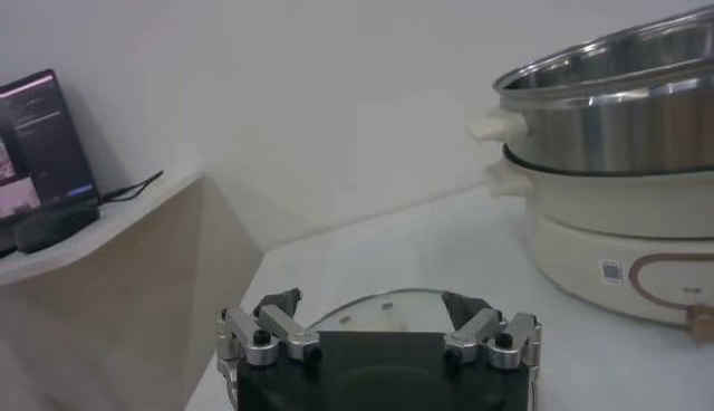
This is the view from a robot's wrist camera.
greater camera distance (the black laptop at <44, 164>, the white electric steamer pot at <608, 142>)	the black laptop
